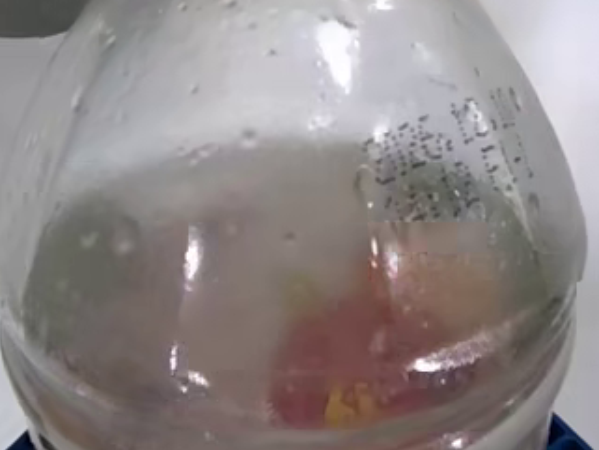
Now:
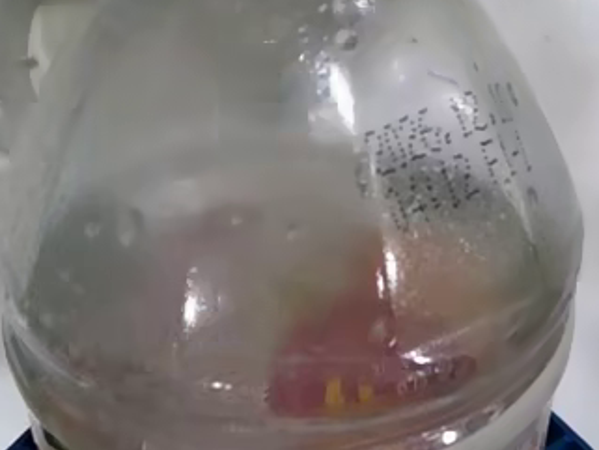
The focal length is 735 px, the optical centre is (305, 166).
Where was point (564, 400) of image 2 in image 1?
hidden
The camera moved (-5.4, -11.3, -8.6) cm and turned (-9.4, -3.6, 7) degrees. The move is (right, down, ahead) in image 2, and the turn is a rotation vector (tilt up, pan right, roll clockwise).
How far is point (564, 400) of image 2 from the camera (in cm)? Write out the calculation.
In image 1: hidden, so can't triangulate
Depth ≈ 45.0 cm
